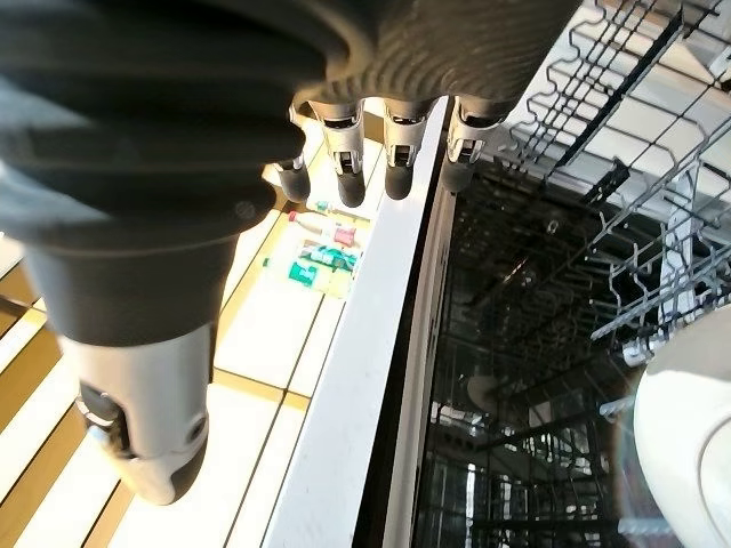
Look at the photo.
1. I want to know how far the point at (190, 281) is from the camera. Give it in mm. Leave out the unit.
63
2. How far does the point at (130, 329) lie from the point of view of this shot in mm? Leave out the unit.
62
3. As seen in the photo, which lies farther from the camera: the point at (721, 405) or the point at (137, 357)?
point at (721, 405)
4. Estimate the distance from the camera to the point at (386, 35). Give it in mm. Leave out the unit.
67
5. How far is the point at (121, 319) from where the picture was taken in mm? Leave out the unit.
60
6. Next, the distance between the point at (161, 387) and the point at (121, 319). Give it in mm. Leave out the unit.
18
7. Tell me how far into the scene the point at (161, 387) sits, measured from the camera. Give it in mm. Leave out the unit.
71
